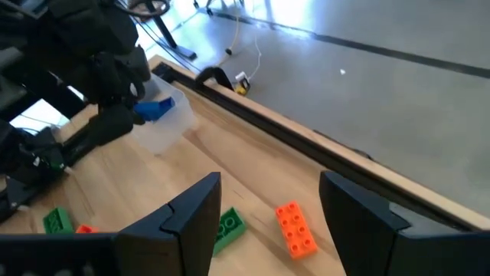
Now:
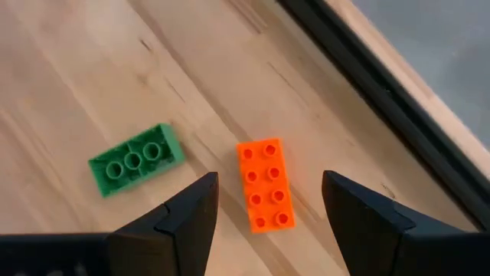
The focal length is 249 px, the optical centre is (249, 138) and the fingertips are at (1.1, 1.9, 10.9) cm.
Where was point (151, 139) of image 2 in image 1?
[228, 215]
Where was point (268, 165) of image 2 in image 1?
[292, 214]
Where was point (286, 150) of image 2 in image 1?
[301, 207]
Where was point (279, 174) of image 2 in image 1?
[299, 218]
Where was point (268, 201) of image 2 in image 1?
[297, 234]
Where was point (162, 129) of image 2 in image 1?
[234, 209]
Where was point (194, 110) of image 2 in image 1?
[249, 202]
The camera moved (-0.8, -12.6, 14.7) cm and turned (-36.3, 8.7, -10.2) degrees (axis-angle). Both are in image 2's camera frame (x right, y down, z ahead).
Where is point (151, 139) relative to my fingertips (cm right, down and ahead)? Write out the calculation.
In image 1: (228, 215)
Lens distortion: small
Corrected for the turn = (228, 215) rotated by (36.3, -8.7, 10.2) degrees = (188, 43)
Shift in y = 43 - 139 = -96 px
Pixels from centre = 43 - 138 = -95 px
Depth = (focal length * move down - pixels from centre * move ahead) / shift = (249 * (-12.6) - (-95) * 14.7) / (-96) = (-3137.4 - (-1396.5)) / (-96) = -1740.9 / (-96) = 18.1 cm
Right of the camera = (x - centre x) * depth / focal length = (151 - 249) * 18.1 / 249 = -7.1 cm
Down from the camera = (y - centre y) * depth / focal length = (139 - 138) * 18.1 / 249 = 0.1 cm
Offset = (right, down, depth) - fingertips = (-7.1, 0.1, 18.1) - (1.1, 1.9, 10.9) = (-8.2, -1.8, 7.2) cm
Between the fingers? no
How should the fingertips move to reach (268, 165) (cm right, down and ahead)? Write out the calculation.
In image 1: (292, 214)
Lens distortion: small
Corrected for the turn = (292, 214) rotated by (36.3, -8.7, 10.2) degrees = (253, 54)
Shift in y = 54 - 165 = -111 px
Pixels from centre = 54 - 138 = -84 px
Depth = (focal length * move down - pixels from centre * move ahead) / shift = (249 * (-12.6) - (-84) * 14.7) / (-111) = (-3137.4 - (-1234.8)) / (-111) = -1902.6 / (-111) = 17.1 cm
Right of the camera = (x - centre x) * depth / focal length = (268 - 249) * 17.1 / 249 = 1.3 cm
Down from the camera = (y - centre y) * depth / focal length = (165 - 138) * 17.1 / 249 = 1.9 cm
Offset = (right, down, depth) - fingertips = (1.3, 1.9, 17.1) - (1.1, 1.9, 10.9) = (0.2, 0.0, 6.2) cm
Between the fingers? no
